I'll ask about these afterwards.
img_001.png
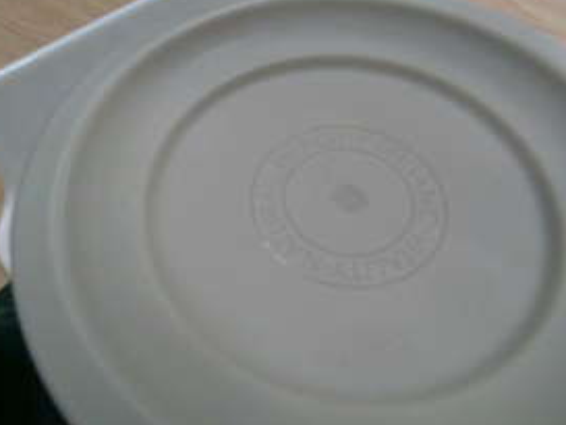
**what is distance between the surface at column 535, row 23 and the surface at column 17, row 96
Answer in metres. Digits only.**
0.332

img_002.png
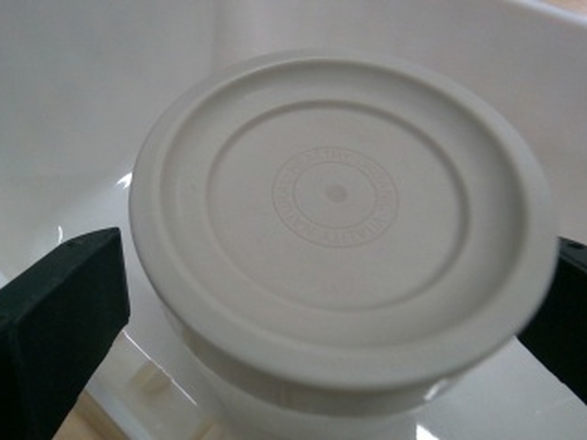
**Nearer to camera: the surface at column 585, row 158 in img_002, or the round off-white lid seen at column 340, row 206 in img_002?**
round off-white lid seen at column 340, row 206 in img_002

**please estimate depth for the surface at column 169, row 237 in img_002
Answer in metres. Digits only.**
0.068

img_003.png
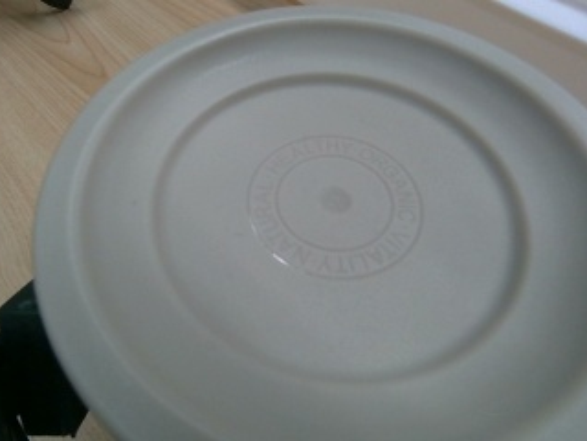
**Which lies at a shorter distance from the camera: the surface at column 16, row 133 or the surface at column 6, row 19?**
surface at column 16, row 133

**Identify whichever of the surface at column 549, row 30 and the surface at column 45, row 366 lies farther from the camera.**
surface at column 549, row 30

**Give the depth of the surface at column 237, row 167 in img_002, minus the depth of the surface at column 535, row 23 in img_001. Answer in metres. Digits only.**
-0.236

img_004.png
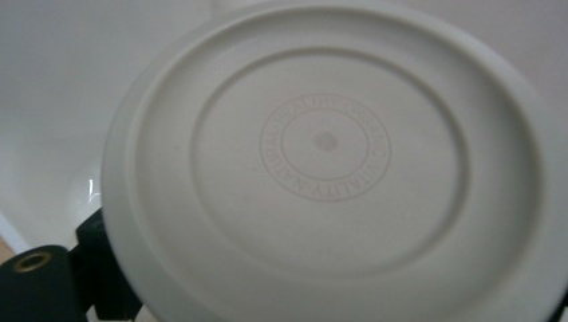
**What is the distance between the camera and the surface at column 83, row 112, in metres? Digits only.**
0.130

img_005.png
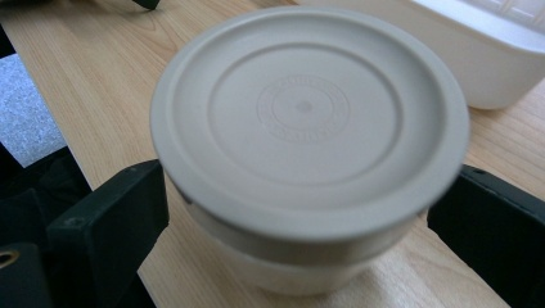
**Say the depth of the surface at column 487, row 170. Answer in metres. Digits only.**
0.153

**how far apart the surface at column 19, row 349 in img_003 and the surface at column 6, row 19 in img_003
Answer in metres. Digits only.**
0.243

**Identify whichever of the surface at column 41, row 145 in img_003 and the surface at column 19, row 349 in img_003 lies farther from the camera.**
surface at column 41, row 145 in img_003

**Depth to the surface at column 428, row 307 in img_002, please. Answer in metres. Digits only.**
0.066

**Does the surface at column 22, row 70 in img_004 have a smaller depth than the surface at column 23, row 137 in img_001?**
yes

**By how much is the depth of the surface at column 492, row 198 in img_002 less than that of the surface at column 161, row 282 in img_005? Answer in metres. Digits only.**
0.049

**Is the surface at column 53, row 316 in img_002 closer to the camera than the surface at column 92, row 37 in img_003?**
yes

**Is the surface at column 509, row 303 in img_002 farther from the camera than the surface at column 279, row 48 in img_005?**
no

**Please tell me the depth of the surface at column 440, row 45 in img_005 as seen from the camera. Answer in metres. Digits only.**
0.158

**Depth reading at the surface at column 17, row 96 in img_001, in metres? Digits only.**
0.137

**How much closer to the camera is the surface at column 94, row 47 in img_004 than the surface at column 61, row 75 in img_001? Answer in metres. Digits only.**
0.025

